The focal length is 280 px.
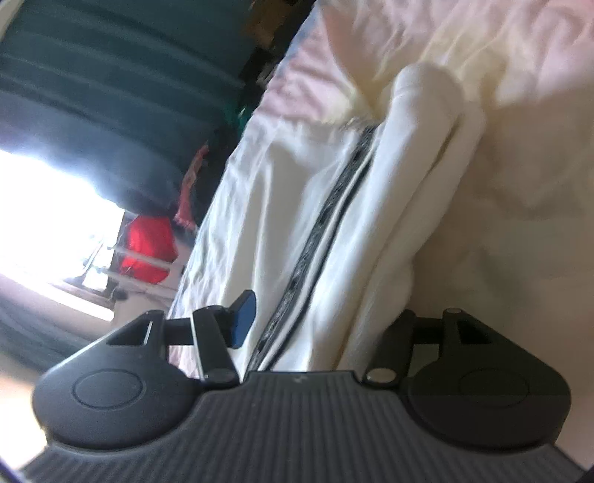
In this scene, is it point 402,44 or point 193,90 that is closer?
point 402,44

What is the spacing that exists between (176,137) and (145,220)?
1.607ft

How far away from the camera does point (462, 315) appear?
0.078m

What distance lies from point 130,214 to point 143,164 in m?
0.325

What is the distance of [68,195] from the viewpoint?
128.7 cm

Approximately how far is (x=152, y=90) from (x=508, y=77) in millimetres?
1570

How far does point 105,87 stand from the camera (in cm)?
105.1

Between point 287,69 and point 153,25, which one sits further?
point 153,25

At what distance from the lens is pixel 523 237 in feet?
0.304

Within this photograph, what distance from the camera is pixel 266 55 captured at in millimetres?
1312

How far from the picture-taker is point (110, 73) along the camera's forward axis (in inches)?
40.88

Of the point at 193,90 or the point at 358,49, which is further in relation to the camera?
the point at 193,90

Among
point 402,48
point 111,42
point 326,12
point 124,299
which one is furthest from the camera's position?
point 124,299

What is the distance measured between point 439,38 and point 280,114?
279 millimetres

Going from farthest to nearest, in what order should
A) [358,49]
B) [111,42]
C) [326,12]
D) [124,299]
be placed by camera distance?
[124,299] > [111,42] > [326,12] > [358,49]

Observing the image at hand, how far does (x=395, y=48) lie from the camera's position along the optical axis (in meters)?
0.240

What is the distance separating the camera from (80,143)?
1.083 m

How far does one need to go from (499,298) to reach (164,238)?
1.340 metres

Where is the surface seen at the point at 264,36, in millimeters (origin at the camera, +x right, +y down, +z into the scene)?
(-185, -994, 1121)

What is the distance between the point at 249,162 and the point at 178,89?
3.935 ft

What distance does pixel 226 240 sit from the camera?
41.9 centimetres

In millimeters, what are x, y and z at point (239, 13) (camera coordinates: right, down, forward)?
(-369, -1311, 1220)

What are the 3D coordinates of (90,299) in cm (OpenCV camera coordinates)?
(-151.4, 47.0, 151.7)
